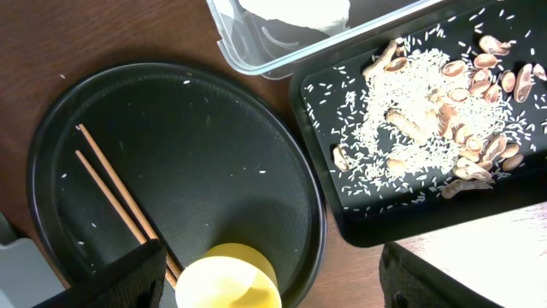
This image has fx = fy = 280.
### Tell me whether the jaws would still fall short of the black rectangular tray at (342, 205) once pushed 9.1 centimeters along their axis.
Yes.

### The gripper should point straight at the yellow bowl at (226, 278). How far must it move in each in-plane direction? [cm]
5.7 centimeters left and 21.8 centimeters down, then it's aligned.

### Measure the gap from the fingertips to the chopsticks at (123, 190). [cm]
The fingertips are 30.2 centimeters from the chopsticks at (123, 190).

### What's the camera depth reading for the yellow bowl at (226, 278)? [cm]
Maybe 35.0 centimeters.

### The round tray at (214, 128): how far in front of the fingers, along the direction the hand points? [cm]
I'd say 21.3 centimeters.

